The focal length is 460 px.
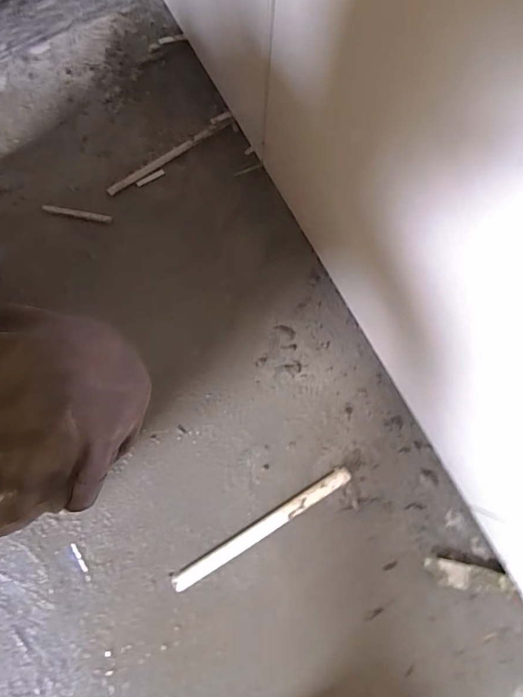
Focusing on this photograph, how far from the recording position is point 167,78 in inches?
29.67

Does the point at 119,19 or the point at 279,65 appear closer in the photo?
the point at 279,65

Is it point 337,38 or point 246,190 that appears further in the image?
point 246,190

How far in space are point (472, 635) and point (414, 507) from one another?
0.175m

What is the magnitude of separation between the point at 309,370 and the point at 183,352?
19.5 cm

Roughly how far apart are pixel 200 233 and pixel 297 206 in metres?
0.159

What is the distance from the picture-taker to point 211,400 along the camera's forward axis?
70.3cm

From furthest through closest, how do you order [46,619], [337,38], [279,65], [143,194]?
[143,194] → [46,619] → [279,65] → [337,38]

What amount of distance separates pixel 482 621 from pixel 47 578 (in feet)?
1.949

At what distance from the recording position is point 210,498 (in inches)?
27.03

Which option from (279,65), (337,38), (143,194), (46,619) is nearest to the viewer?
(337,38)

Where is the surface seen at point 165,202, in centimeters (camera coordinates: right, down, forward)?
(-15.5, -24.0, 73.1)

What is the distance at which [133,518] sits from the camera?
67.7 cm

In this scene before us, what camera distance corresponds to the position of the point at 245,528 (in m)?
0.677

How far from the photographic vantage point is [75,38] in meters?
0.751

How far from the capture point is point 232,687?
0.647m

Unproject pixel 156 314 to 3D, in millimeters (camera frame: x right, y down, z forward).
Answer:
(-161, -56, 711)

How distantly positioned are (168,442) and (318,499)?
228 mm

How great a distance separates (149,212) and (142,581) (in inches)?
21.07

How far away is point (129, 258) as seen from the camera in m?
0.715

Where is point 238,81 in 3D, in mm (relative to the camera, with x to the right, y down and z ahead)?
(-37, -423, 692)

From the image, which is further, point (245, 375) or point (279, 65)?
point (245, 375)

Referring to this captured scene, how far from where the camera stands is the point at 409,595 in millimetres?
680
